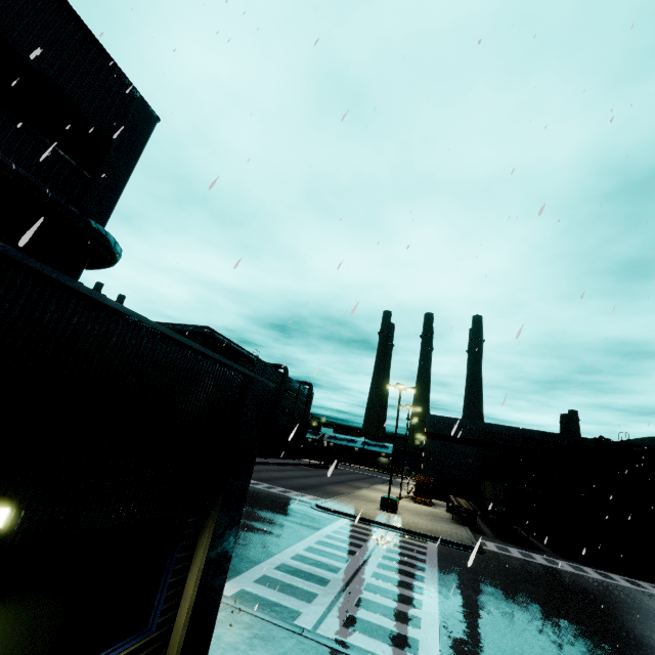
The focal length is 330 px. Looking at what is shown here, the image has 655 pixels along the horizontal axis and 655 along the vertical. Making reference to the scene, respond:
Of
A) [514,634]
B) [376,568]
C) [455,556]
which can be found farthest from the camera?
[455,556]

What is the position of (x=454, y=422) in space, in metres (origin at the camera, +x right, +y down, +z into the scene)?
(17.86, 13.27, 45.91)

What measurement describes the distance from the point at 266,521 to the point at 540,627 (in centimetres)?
1185

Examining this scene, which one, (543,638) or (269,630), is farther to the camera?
(543,638)

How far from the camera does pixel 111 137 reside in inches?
463

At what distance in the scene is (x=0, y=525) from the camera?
2865 mm

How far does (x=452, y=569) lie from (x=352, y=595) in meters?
7.42

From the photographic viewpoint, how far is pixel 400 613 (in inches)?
381

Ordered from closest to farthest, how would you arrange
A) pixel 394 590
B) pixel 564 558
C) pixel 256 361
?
pixel 394 590
pixel 564 558
pixel 256 361

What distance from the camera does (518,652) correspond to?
8812 millimetres

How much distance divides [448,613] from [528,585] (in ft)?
24.6

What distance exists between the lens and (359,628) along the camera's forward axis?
8.39 meters

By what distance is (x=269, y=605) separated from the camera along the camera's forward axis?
28.4 feet

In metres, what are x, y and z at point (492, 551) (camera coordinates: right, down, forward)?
(10.39, 14.06, 20.59)

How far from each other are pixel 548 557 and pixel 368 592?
746 inches

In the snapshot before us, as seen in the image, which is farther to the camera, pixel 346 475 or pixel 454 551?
pixel 346 475

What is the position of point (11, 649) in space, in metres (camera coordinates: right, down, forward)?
(-3.15, 3.21, 3.27)

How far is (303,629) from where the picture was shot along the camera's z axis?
24.0 ft

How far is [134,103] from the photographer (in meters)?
12.4

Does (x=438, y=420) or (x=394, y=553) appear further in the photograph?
(x=438, y=420)

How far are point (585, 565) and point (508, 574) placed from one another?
11.1 metres

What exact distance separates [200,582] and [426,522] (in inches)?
932

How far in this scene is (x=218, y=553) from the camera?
5.82m
